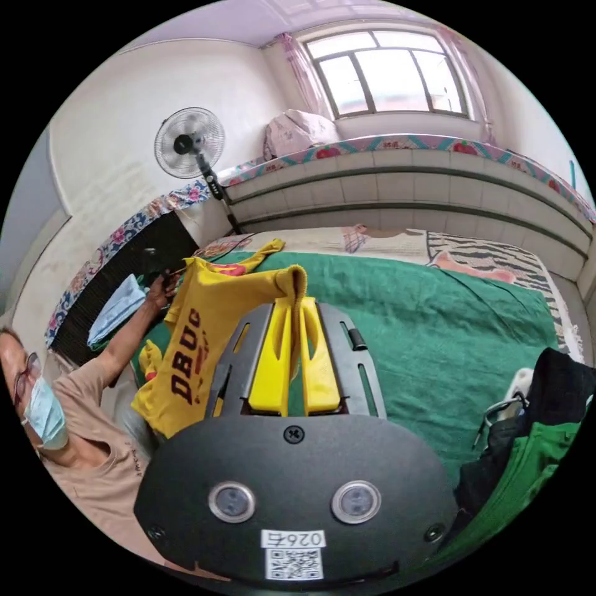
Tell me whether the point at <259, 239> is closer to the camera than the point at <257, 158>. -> yes
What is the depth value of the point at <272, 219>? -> 2.01 meters
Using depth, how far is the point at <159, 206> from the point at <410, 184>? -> 2.42 meters
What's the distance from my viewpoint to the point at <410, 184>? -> 1.08 meters
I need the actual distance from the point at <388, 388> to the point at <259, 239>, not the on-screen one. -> 1.29 meters
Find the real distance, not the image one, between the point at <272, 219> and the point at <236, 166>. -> 1.21 meters
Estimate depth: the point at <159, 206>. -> 1.32 meters
